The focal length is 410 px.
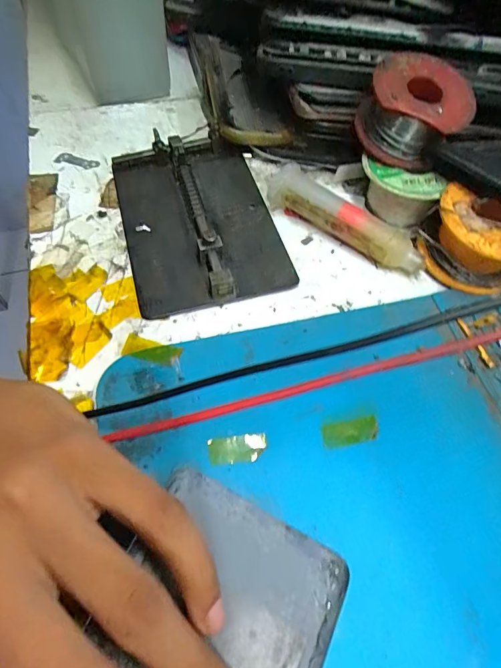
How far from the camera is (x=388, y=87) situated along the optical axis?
0.20 meters

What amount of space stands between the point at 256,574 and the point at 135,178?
8.36 inches

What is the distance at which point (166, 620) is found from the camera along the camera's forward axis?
0.11m

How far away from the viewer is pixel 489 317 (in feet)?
0.65

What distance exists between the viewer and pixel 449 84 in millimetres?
206

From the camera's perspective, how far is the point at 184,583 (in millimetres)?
118

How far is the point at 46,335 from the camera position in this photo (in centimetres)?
18.6

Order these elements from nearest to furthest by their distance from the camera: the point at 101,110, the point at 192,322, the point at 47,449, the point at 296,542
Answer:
1. the point at 47,449
2. the point at 296,542
3. the point at 192,322
4. the point at 101,110

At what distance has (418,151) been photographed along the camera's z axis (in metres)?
0.21

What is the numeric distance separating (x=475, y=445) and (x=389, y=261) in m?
0.10

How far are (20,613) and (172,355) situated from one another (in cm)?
10.5

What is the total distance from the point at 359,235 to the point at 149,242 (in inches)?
4.33

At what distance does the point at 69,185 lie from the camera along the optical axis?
9.39 inches

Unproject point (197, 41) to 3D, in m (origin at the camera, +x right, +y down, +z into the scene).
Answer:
(-0.039, -0.214, 0.297)

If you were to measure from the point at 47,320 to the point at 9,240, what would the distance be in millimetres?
1547

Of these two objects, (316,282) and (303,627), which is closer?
(303,627)

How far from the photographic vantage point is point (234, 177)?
23.9 cm

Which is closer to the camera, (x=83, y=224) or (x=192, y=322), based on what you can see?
(x=192, y=322)

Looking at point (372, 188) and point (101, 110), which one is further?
point (101, 110)

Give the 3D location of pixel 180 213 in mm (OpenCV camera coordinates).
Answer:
(-38, -66, 222)

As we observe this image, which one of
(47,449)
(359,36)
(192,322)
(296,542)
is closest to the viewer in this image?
(47,449)

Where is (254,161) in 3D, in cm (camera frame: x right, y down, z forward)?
(0.2, -10.8, 25.7)

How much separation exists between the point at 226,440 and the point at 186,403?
0.083 ft
